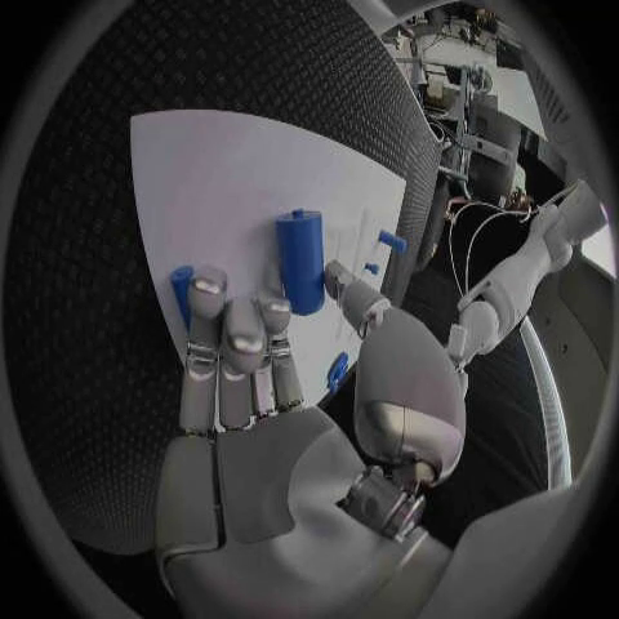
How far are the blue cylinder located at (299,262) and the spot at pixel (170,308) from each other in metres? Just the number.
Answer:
0.090
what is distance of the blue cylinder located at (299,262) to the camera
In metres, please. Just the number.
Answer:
0.117
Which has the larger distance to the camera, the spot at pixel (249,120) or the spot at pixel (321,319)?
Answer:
spot at pixel (321,319)
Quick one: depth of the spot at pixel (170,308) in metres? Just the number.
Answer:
0.091
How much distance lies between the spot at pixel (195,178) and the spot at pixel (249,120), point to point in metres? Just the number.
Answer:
0.043
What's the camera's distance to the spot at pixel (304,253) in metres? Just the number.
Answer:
0.115
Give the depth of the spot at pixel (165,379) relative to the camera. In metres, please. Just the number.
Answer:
0.107
